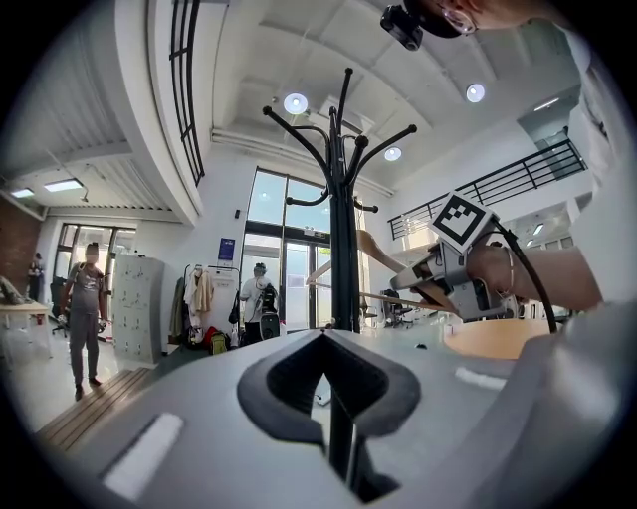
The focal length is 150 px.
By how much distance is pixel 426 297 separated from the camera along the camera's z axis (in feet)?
0.729

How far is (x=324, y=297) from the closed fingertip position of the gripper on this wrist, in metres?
3.809

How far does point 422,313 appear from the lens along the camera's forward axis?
4747 millimetres

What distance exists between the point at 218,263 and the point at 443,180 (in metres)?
5.896

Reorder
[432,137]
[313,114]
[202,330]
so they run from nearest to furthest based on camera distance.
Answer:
[202,330]
[313,114]
[432,137]

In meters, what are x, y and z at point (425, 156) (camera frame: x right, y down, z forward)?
(3.295, -3.050, 3.672)

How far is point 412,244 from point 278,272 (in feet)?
12.731

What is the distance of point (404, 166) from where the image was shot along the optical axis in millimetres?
4359

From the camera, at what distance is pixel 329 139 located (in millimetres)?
369

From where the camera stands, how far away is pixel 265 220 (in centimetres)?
338.6

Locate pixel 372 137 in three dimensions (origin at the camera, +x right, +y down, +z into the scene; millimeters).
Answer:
(1593, -3548, 3796)

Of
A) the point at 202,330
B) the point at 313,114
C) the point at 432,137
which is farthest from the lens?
the point at 432,137

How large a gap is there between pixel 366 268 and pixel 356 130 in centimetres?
360.2

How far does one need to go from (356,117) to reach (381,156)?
2.129m

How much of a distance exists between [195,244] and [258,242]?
1.290m

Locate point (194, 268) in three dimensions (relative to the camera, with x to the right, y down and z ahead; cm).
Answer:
(-215.1, 26.9, 211.9)

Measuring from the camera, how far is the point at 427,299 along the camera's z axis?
0.224 metres

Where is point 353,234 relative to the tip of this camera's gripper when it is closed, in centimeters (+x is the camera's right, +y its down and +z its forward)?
(5.9, -9.2, 18.7)

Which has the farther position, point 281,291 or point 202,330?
point 281,291

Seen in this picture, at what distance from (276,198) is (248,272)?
1.991 metres

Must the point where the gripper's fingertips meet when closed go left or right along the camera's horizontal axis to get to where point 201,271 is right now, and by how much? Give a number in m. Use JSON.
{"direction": "left", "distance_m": 2.016}

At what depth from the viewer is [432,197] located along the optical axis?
3596 millimetres

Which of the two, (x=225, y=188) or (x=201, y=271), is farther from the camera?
(x=225, y=188)

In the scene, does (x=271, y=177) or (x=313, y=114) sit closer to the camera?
(x=313, y=114)

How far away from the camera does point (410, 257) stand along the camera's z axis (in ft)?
16.561

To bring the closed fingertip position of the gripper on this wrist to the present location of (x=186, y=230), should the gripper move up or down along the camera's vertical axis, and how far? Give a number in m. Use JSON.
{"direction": "up", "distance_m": 0.501}

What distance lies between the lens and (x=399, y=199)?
468.1 cm
